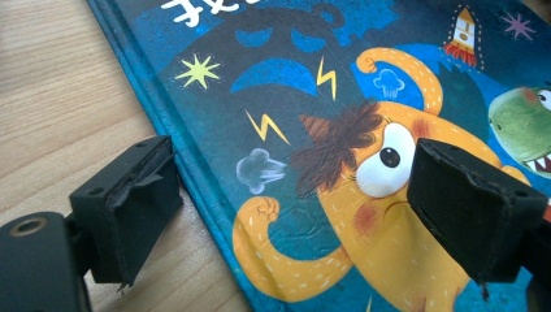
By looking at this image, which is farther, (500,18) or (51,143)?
(500,18)

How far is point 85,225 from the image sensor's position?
61 mm

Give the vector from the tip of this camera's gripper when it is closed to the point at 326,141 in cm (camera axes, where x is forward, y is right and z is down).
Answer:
(-0.6, 0.9, -0.8)

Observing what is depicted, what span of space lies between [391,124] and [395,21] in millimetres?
65

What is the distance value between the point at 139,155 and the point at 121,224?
0.067 ft

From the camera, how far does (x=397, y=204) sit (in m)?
0.098

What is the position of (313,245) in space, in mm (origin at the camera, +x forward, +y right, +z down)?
(94, 13, 30)

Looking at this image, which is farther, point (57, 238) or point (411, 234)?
point (411, 234)

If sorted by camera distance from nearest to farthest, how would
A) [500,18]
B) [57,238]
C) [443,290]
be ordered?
1. [57,238]
2. [443,290]
3. [500,18]

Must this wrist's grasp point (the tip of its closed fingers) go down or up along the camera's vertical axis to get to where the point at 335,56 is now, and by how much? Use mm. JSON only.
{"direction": "up", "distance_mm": 48}

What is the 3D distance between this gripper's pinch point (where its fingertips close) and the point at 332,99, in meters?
0.030

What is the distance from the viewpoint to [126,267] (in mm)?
65

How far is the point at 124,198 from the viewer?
2.53 inches

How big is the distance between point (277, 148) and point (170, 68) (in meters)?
0.051

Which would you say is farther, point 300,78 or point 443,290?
point 300,78

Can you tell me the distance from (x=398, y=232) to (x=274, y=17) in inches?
4.23

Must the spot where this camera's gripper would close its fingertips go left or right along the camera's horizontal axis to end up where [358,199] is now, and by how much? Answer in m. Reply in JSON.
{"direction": "right", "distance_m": 0.021}

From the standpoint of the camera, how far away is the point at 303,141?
105 millimetres

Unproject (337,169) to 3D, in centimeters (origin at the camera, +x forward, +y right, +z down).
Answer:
(10.7, 2.4, 0.5)

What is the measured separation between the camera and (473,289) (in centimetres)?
9.1

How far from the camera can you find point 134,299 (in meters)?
0.088

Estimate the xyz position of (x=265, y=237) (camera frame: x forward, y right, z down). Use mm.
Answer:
(95, -3, 27)

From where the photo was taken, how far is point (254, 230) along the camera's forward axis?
0.313ft

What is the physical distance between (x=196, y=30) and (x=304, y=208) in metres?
0.088

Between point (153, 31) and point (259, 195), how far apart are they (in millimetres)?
81

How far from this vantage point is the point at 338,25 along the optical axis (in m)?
0.138

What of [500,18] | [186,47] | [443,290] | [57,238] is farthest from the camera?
[500,18]
